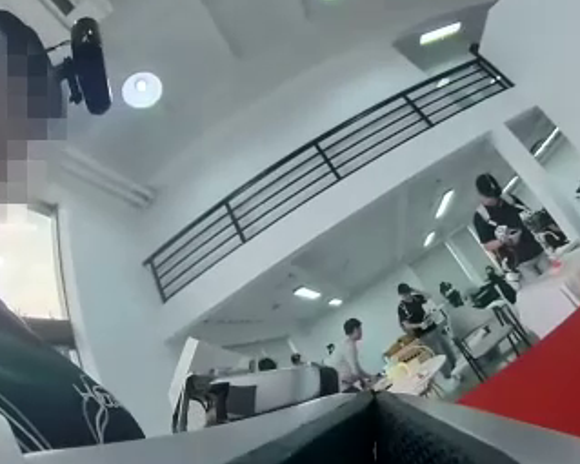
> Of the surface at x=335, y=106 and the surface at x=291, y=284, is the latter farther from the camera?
Yes
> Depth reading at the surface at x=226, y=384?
0.6 feet
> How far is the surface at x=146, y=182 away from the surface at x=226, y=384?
17.3 feet
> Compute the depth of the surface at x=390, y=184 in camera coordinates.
10.3 feet
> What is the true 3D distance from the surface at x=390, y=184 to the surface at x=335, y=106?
5.2 feet
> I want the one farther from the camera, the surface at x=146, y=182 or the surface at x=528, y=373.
The surface at x=146, y=182
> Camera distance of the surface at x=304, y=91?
13.6 feet
